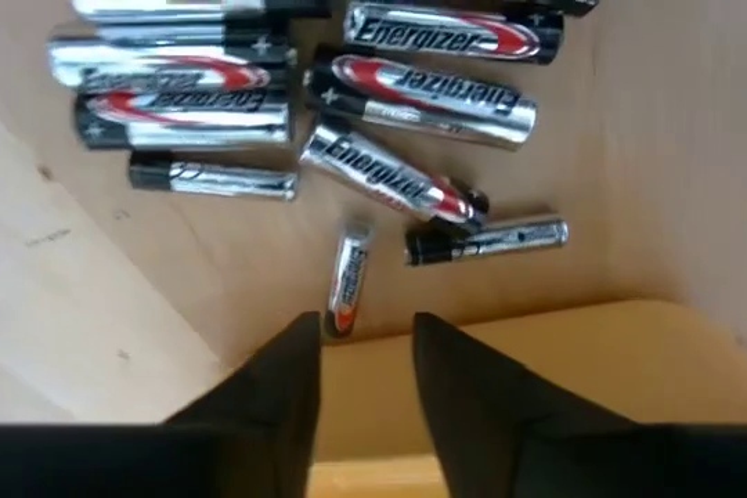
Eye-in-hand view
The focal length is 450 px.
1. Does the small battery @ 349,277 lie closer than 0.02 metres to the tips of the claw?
No.
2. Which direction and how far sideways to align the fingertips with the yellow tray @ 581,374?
5.2 centimetres to the right.
